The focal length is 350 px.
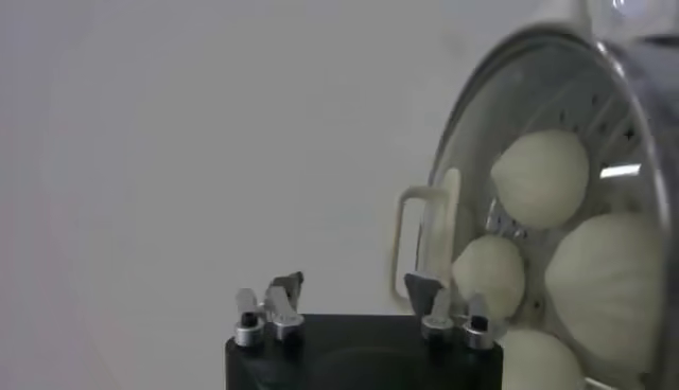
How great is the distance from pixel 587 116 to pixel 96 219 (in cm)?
66.1

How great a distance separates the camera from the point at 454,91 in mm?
591

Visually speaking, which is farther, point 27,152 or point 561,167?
point 27,152

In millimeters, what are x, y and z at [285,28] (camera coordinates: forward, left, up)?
(593, 94, 287)

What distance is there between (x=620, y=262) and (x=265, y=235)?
0.474m

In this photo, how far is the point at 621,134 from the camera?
0.223 meters

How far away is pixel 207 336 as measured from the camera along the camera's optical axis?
0.543 metres

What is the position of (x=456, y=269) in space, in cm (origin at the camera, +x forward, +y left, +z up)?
(31.7, -10.5, -6.7)

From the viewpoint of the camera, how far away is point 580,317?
18.0cm

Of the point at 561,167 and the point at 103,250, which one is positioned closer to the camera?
the point at 561,167

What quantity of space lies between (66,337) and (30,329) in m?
0.058

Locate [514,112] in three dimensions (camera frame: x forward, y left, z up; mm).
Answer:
(297, -148, 71)

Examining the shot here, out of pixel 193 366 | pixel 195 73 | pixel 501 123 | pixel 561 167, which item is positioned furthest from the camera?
pixel 195 73

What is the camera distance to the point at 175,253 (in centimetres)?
55.9

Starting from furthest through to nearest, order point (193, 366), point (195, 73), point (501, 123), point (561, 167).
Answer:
point (195, 73) → point (193, 366) → point (501, 123) → point (561, 167)

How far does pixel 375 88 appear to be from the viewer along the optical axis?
1.929 feet

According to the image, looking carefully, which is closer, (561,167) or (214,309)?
(561,167)

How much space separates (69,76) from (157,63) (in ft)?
0.484

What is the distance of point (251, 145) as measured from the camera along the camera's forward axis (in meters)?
0.575

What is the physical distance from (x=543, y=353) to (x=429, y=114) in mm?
434

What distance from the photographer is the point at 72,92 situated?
574 mm

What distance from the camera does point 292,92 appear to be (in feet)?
1.913

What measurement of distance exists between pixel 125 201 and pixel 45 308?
20.6 centimetres
